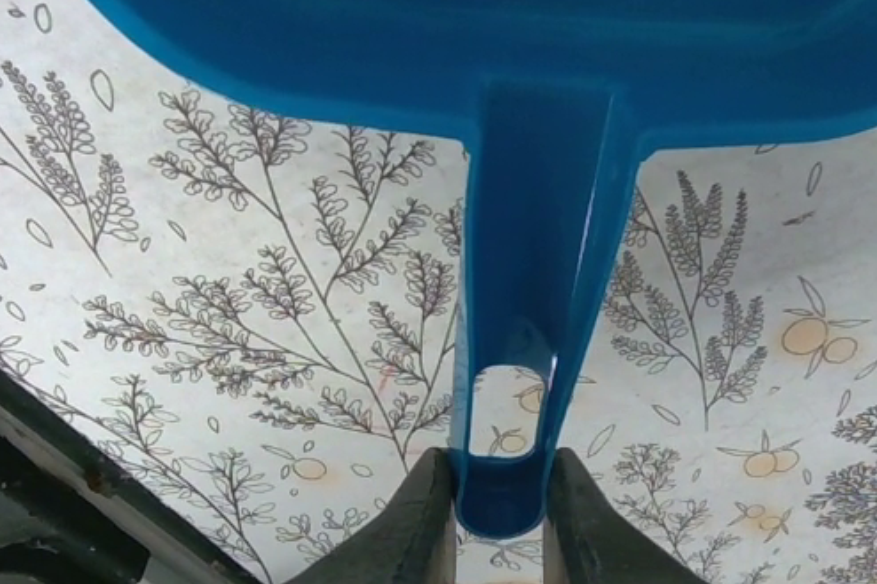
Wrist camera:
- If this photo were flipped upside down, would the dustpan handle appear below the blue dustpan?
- no
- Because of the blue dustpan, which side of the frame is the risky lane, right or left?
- right
